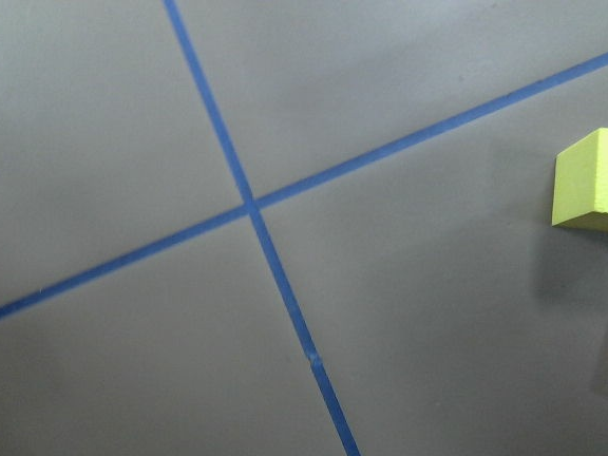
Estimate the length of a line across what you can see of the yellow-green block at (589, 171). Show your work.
True span ≈ 7.5 cm
Edge pixels: (589, 133), (589, 229)
Span in the image = 229 - 133 = 96 px
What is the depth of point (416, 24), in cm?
42.3
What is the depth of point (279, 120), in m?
0.418
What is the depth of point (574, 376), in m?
0.384
